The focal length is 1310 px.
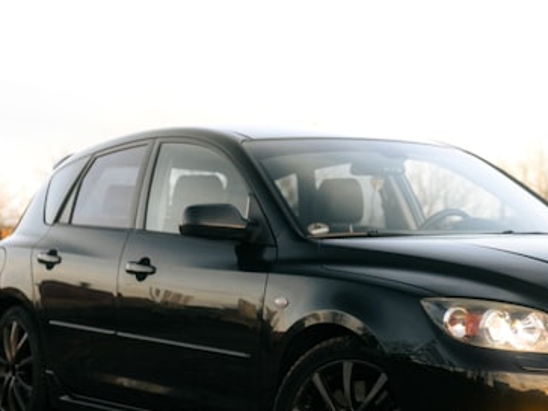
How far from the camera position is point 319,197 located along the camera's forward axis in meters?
5.69

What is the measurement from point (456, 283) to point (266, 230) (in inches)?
41.7

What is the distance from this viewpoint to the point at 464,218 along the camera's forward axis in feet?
19.3

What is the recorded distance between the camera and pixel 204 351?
5.66m

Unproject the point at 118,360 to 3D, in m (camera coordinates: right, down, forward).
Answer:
(-0.73, 0.73, 6.25)

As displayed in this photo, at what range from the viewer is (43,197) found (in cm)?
742

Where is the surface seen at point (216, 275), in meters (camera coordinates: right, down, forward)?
(-0.24, 0.30, 5.65)

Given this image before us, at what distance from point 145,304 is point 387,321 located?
1.62m

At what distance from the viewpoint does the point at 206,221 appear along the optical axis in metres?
5.43

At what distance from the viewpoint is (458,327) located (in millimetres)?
4619

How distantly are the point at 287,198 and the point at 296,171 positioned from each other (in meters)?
0.21

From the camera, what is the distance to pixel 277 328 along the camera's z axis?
524cm

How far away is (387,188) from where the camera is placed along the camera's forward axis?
19.5ft

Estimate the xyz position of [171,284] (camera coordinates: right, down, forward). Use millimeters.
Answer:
(-453, 355, 5894)

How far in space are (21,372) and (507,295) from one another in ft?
11.2

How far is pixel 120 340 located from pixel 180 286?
0.58m

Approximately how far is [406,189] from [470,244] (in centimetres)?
82

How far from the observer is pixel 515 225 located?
19.6ft
